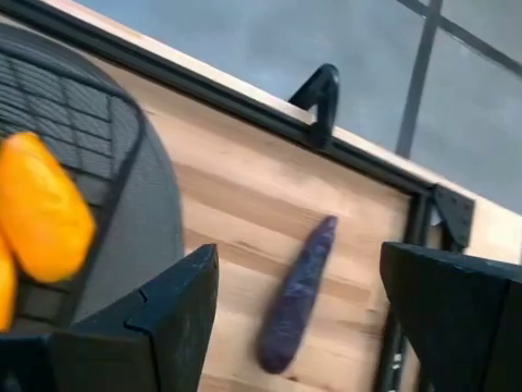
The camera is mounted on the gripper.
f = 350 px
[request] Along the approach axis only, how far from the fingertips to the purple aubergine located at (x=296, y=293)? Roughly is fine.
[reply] 18 centimetres
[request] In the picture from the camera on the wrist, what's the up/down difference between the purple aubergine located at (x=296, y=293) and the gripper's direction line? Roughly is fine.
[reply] 15 centimetres down
